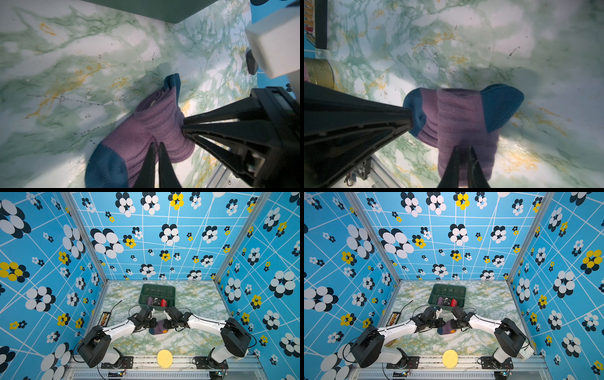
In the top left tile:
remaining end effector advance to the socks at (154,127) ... 26 mm.
